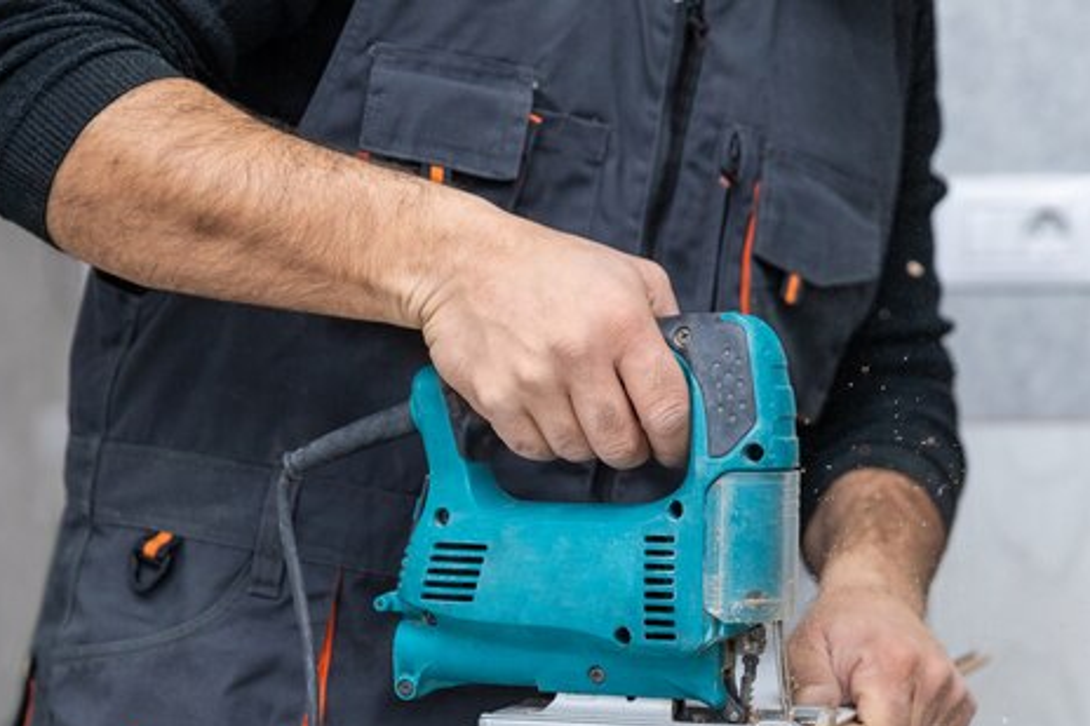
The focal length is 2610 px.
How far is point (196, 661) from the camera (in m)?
1.399
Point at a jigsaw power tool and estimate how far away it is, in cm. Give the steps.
Location: (621, 576)
Opposite edges: (395, 675), (795, 496)
Size in pixels = sqrt((795 - 395)**2 + (675 - 496)**2) = 438 px
Physical size ~ 21.5 cm
Depth = focal length * physical size / size in pixels = 2610 * 21.5 / 438 = 128.1 cm
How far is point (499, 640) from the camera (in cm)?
130.9
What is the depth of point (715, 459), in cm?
125.8
